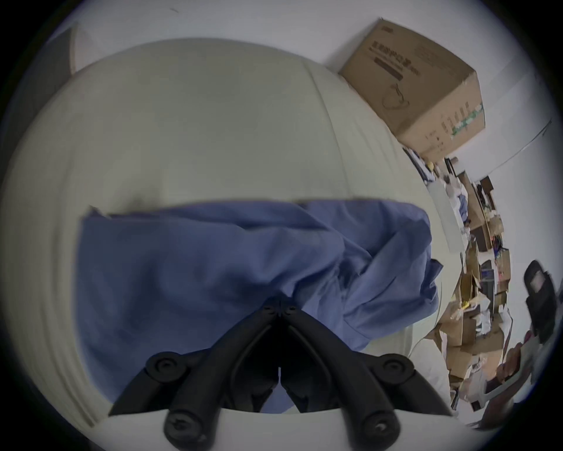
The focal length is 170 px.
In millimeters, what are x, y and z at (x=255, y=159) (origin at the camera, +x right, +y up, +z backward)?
(-27, 70, -164)

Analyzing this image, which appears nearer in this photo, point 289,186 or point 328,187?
point 289,186

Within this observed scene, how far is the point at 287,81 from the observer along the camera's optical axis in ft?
0.93

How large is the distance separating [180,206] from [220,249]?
0.168 ft

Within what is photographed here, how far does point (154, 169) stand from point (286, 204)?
129 mm

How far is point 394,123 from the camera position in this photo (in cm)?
46.9

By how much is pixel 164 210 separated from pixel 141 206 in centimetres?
2.4

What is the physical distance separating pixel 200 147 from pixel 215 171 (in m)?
0.04

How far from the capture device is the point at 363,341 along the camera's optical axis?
14.3cm

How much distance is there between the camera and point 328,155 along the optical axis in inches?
8.62

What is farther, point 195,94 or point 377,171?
point 377,171

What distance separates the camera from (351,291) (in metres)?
0.15

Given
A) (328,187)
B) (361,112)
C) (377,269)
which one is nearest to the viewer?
(377,269)

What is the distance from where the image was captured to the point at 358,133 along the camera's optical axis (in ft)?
1.00

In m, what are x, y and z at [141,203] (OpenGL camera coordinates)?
(-0.115, 0.019, -0.104)

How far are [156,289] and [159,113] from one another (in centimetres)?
19.8

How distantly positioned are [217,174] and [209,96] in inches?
5.79

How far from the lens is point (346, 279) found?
15.3 centimetres

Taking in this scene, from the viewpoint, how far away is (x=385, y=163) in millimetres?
310

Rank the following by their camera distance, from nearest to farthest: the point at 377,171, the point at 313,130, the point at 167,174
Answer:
the point at 167,174, the point at 313,130, the point at 377,171

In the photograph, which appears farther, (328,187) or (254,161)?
(328,187)

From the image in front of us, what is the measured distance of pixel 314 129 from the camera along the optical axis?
232 mm

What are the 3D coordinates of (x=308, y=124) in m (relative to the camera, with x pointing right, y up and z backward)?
(0.043, 0.163, -0.233)
